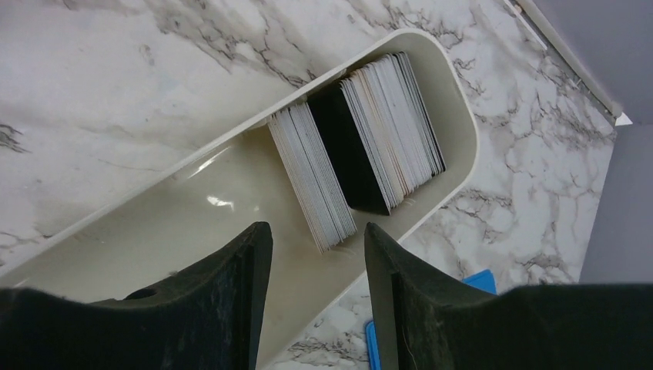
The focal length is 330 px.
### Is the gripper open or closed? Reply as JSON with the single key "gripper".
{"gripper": "open"}

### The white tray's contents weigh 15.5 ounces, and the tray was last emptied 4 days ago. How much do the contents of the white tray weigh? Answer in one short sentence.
The contents of the white tray weigh 15.5 ounces.

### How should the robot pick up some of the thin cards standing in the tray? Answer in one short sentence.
Grip a few cards gently by their flat faces and lift them straight out so the others don't tip over.

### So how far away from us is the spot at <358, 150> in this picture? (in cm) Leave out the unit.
21

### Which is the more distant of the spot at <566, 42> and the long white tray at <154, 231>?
spot at <566, 42>

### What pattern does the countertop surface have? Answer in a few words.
White with grey marble veining

